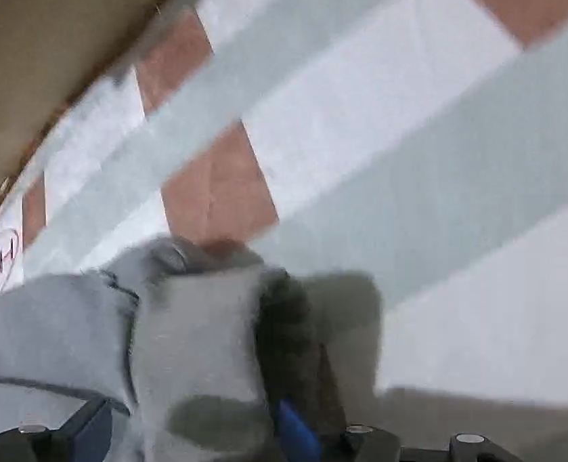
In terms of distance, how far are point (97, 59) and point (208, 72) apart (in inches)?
6.04

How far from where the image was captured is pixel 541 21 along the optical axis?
174mm

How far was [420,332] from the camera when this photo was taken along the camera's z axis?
17.3 cm

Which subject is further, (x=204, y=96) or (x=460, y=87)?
(x=204, y=96)

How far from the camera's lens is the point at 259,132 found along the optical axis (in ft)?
0.840

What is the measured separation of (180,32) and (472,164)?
240 mm

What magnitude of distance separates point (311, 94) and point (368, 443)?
0.185 meters

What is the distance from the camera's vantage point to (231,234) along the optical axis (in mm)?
247

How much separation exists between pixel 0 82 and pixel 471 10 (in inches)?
14.45

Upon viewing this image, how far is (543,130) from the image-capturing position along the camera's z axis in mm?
164

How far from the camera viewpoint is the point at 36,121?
1.375 ft

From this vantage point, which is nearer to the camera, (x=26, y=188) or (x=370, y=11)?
(x=370, y=11)

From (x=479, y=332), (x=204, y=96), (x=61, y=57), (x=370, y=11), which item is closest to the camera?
(x=479, y=332)

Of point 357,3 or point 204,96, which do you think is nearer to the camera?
point 357,3

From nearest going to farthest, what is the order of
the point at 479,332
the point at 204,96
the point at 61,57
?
1. the point at 479,332
2. the point at 204,96
3. the point at 61,57

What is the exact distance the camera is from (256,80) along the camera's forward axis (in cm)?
26.8

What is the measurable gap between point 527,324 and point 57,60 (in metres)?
0.393

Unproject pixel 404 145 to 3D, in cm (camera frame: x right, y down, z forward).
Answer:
(5.0, -3.6, 20.1)

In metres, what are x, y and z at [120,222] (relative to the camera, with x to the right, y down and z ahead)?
(-0.105, -0.007, 0.311)

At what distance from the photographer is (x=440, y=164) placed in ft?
0.618

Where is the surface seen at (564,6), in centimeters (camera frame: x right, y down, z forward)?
(11.9, -9.5, 16.9)

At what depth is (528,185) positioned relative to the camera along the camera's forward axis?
164 millimetres

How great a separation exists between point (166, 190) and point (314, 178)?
106 mm
